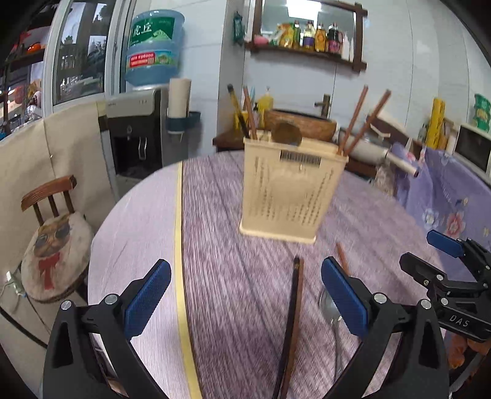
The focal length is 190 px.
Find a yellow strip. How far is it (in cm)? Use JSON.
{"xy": [178, 236], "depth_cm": 29.0}
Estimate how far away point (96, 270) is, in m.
0.20
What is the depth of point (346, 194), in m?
0.47
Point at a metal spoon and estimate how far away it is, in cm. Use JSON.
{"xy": [330, 311], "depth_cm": 18.7}
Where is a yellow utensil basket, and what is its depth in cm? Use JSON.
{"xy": [290, 183], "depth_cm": 24.6}
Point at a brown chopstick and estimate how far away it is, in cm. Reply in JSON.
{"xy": [340, 151], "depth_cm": 23.7}
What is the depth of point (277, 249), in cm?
28.5
